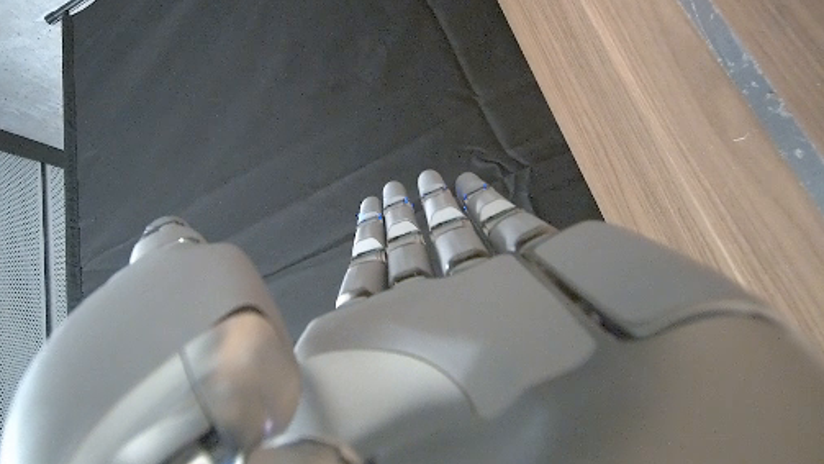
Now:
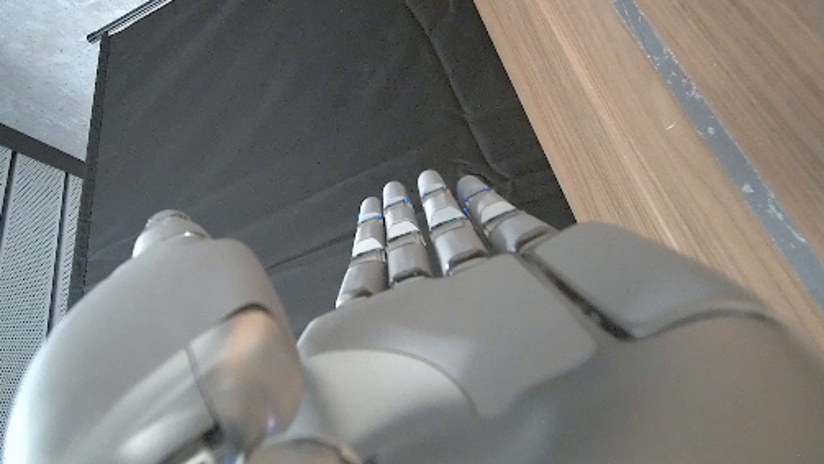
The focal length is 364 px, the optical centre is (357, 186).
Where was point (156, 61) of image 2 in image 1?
[128, 44]
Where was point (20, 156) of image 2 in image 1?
out of view
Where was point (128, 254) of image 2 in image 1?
[125, 261]
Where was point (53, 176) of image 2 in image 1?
[28, 168]
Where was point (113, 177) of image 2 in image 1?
[98, 179]
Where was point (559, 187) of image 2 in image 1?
[579, 172]
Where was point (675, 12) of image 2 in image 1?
[767, 16]
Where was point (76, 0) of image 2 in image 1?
out of view
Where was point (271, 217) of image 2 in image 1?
[275, 216]
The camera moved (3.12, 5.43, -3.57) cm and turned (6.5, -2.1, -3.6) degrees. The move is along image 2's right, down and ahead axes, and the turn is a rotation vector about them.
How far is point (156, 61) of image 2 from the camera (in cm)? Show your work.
In image 1: (128, 44)
Lens distortion: small, but non-square pixels can throw off triangulation
Depth ≈ 88.4 cm
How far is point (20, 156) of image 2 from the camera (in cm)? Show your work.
In image 1: out of view, so can't triangulate
Depth ≈ 135.4 cm
